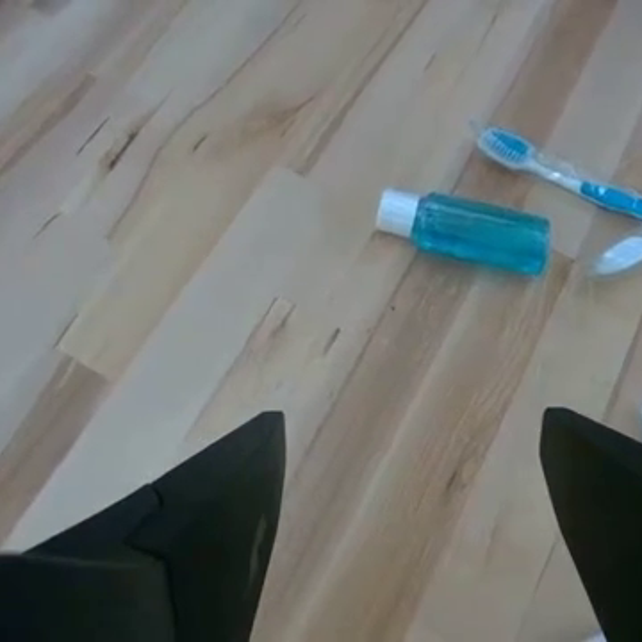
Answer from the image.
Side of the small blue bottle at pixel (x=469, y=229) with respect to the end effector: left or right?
Right, judging by the image.
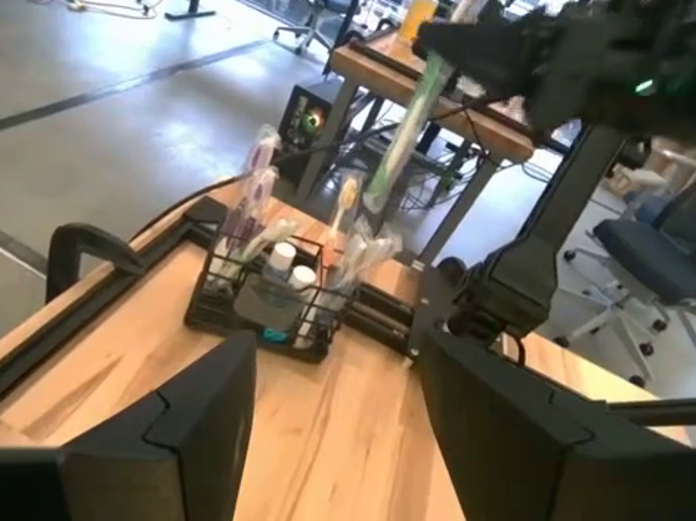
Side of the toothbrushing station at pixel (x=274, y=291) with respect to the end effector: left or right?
Left, judging by the image.
